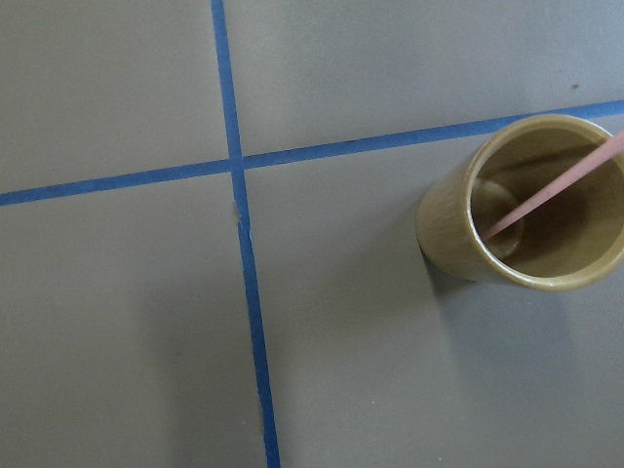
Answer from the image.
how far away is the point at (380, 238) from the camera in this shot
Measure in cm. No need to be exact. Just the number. 34
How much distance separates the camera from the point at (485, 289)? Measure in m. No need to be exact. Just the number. 0.34
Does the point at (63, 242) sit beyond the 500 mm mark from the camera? No
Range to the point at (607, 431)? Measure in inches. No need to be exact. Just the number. 13
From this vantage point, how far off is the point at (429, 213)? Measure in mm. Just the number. 289
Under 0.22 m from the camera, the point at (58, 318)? No
